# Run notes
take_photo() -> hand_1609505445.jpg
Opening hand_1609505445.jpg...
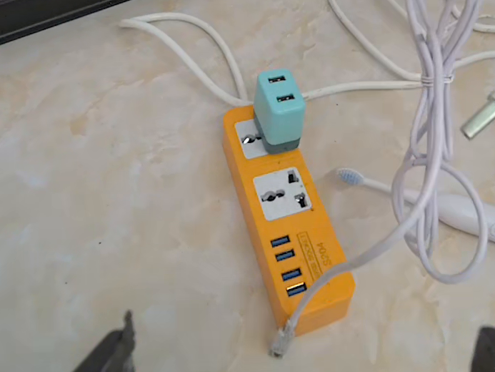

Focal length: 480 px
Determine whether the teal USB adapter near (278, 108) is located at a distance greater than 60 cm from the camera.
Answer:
no
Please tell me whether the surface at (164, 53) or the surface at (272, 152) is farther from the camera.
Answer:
the surface at (164, 53)
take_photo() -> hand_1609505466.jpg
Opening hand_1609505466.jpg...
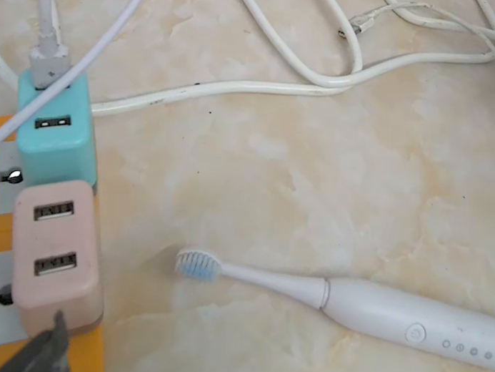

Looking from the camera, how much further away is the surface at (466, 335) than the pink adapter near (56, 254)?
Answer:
about 7.0 cm
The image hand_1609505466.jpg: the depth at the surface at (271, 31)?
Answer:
about 32.9 cm
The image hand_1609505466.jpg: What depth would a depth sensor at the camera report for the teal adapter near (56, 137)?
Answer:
about 19.3 cm
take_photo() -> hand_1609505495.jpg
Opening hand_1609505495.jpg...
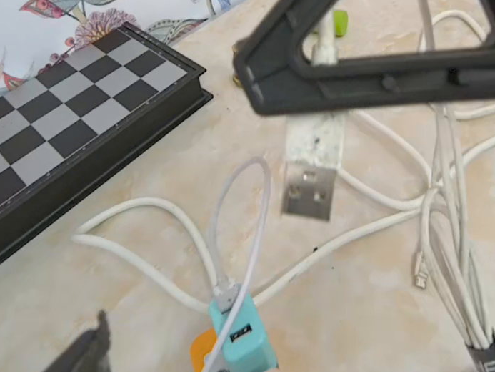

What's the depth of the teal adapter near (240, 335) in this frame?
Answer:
about 29.4 cm
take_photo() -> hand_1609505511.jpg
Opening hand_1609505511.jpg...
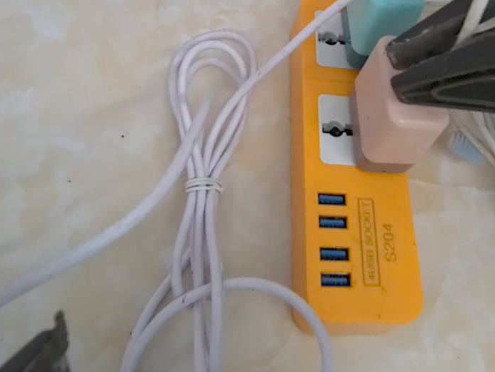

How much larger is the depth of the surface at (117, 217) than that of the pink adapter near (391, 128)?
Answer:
about 5.5 cm
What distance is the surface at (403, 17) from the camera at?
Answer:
about 19.3 cm
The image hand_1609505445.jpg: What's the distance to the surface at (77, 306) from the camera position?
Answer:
about 34.0 cm
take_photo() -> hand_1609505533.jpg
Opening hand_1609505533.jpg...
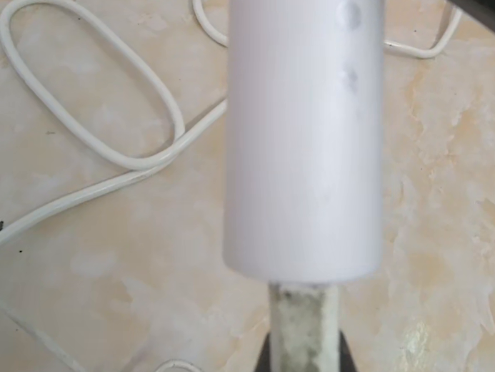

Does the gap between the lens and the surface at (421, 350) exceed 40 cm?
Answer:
no
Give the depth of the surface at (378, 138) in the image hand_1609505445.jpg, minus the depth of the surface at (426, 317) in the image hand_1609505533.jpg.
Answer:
9.4 cm
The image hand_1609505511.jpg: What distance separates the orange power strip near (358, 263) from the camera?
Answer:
about 19.9 cm
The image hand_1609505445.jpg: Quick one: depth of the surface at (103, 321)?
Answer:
about 33.5 cm
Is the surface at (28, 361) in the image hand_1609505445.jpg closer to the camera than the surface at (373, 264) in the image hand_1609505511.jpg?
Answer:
no
